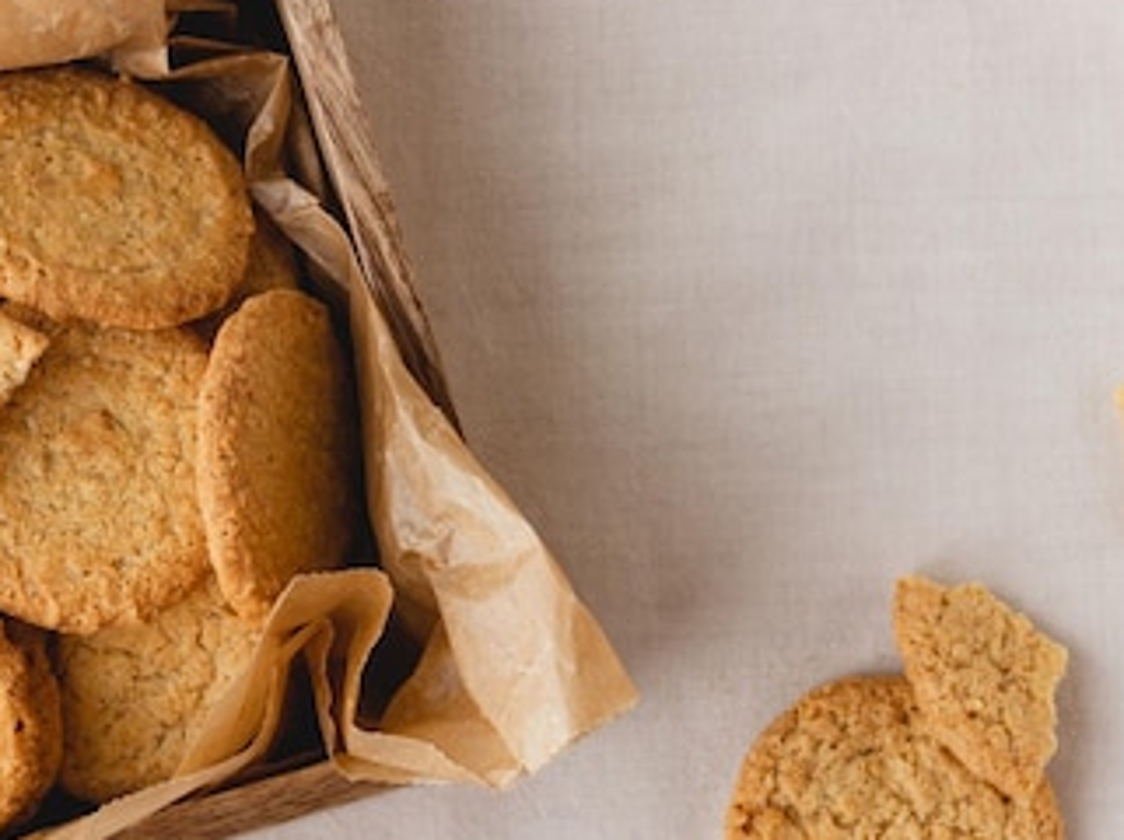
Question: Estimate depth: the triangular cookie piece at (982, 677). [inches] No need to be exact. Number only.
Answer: 30

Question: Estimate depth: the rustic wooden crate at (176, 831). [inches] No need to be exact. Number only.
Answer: 27

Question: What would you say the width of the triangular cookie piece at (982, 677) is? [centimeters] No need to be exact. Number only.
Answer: 3

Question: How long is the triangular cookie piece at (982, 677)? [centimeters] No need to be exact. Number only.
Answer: 5

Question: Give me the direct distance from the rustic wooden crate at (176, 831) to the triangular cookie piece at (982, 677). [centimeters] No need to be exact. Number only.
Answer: 19

